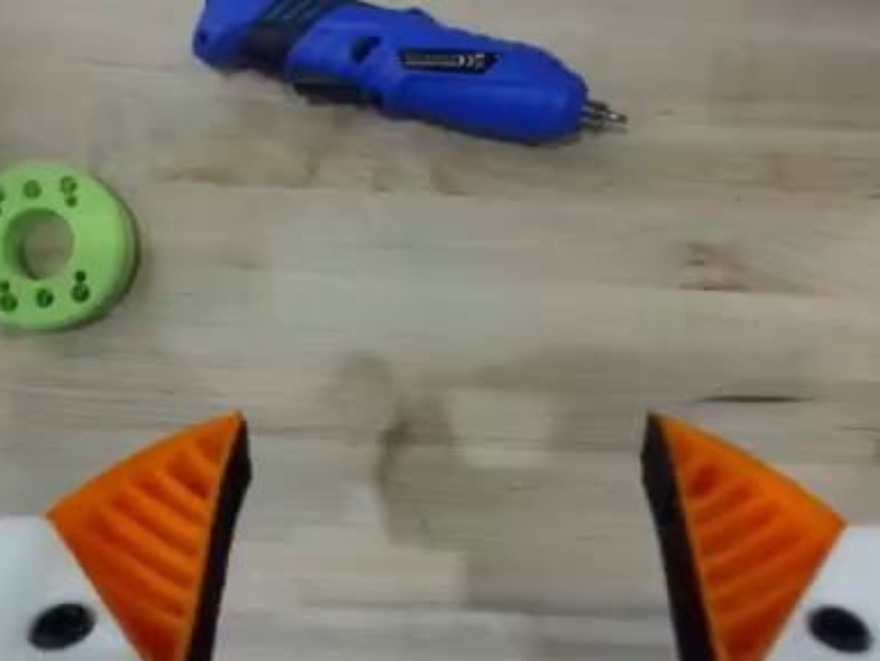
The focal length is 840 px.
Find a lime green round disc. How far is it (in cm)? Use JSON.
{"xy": [35, 193], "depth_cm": 44.7}
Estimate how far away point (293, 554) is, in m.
0.457
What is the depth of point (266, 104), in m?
0.461
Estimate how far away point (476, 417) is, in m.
0.459
